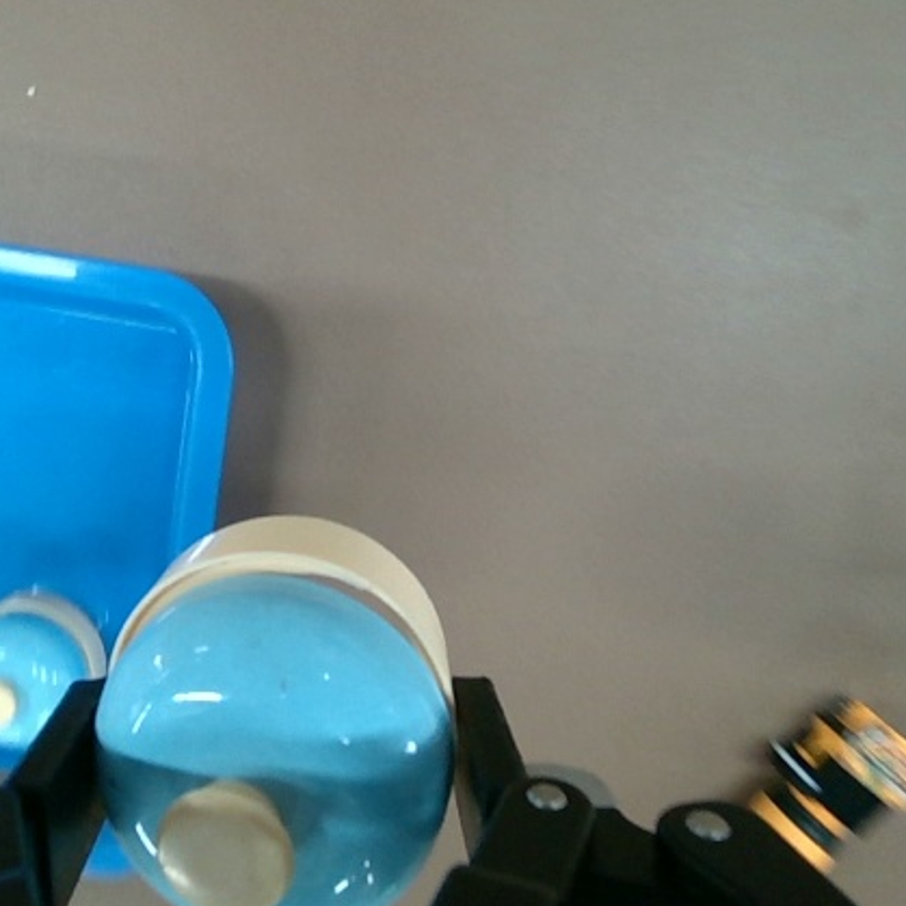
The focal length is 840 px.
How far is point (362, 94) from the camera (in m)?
0.329
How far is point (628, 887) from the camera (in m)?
0.101
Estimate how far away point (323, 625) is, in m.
0.126
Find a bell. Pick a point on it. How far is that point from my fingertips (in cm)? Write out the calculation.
Where the fingertips would meet: pixel (280, 712), depth: about 16.4 cm
Bell: pixel (280, 729), depth: about 12.0 cm
Ahead = object depth - fingertip depth = 12.0 - 16.4 = -4.4 cm
Right of the fingertips: about 0.3 cm
Down from the fingertips: about -1.4 cm
Straight-line distance = sqrt(ahead^2 + right^2 + down^2) = sqrt((-4.4)^2 + 0.3^2 + (-1.4)^2) = 4.6 cm
